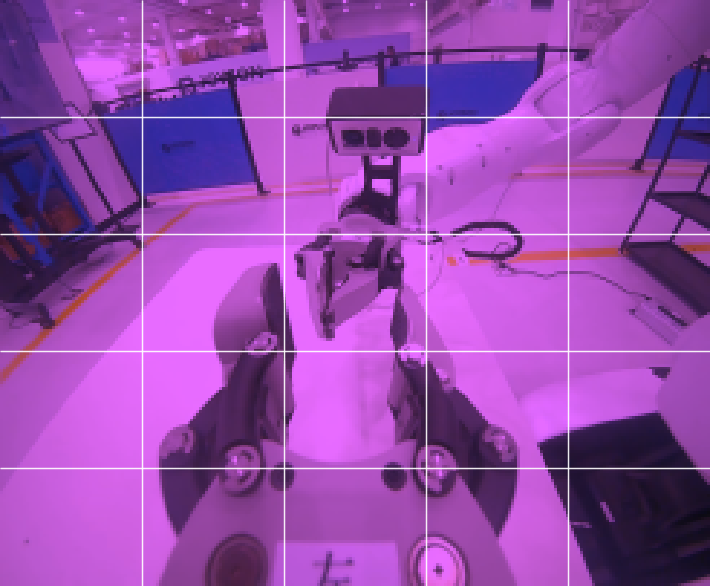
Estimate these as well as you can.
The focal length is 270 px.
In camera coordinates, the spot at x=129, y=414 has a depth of 0.32 m.
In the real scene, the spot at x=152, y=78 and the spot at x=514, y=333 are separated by 4.45 m, point to point.
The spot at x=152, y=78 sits 2.90 m from the camera.
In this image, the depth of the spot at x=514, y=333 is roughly 1.24 m.
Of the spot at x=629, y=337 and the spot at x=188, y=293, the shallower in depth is the spot at x=188, y=293.
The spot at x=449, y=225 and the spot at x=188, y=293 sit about 2.02 m from each other.
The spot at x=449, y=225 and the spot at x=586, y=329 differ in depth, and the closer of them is the spot at x=586, y=329.
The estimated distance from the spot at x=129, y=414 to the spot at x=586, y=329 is 1.69 m.
